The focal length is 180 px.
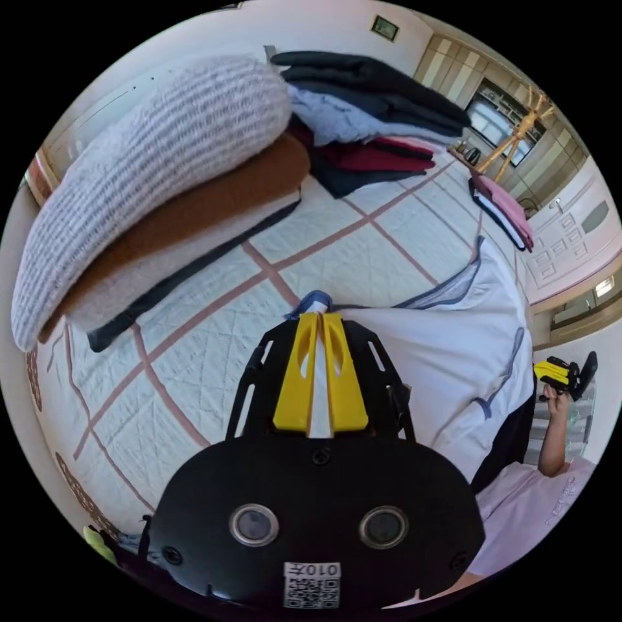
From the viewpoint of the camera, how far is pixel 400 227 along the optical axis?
26.5 cm

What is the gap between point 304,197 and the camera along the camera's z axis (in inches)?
10.01

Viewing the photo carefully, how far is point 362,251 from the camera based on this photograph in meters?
0.23

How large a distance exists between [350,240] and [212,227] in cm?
17.5

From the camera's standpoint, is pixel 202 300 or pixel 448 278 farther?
pixel 448 278

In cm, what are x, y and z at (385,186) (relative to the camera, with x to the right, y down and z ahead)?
(15.0, -27.3, 30.2)

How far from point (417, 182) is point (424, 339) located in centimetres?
40.7

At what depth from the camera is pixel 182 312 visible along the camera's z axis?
0.586ft

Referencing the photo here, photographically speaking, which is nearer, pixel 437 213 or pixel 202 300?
pixel 202 300

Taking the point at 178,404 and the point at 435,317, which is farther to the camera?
the point at 435,317

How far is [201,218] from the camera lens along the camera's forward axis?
0.441ft

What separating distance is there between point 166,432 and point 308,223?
0.32m

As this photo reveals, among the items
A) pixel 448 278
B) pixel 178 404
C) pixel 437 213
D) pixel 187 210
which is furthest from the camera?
pixel 437 213

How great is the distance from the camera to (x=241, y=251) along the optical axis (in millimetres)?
209

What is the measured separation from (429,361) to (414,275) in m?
0.12

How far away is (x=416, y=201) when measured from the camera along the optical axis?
0.997ft

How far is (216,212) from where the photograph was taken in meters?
0.14

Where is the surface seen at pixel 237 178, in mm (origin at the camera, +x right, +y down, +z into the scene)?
(-72, -132, 134)

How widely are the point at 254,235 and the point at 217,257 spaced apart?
57mm

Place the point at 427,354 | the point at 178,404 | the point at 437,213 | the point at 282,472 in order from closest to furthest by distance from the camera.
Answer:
1. the point at 282,472
2. the point at 178,404
3. the point at 427,354
4. the point at 437,213

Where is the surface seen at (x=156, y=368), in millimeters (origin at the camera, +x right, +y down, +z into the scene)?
(-177, 57, 156)

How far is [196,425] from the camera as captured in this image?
14.8 cm

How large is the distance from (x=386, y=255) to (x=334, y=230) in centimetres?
8.3
